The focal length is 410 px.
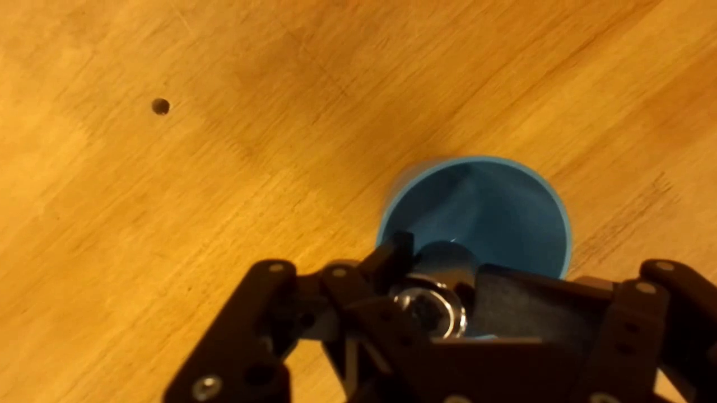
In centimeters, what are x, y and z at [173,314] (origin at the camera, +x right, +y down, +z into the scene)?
(-11.5, 6.9, 25.4)

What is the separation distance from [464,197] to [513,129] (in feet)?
0.15

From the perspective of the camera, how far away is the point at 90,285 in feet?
0.82

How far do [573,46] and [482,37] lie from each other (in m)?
0.05

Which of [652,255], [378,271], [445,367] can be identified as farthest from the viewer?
[652,255]

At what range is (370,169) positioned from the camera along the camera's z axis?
0.774 ft

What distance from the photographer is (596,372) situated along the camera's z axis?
0.246ft

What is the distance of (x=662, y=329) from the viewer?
0.292ft

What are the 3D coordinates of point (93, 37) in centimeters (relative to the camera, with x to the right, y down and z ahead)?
(-14.2, -8.9, 22.0)

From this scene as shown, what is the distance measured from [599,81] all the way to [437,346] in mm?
207

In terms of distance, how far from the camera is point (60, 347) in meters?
0.26

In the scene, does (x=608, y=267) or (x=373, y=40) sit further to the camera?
(x=608, y=267)

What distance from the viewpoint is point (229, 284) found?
0.822 ft

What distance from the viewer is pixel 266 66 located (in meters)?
0.22

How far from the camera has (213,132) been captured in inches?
9.10

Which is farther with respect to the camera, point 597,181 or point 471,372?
point 597,181

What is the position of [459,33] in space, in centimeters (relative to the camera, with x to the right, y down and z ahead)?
(5.3, -9.1, 22.1)

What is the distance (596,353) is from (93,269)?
0.27 metres

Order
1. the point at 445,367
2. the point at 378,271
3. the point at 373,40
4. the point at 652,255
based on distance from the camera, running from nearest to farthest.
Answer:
1. the point at 445,367
2. the point at 378,271
3. the point at 373,40
4. the point at 652,255

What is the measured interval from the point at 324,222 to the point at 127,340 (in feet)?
0.48

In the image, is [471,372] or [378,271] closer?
[471,372]

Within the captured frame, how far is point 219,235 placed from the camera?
0.24 m

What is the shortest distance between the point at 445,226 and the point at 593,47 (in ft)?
0.41
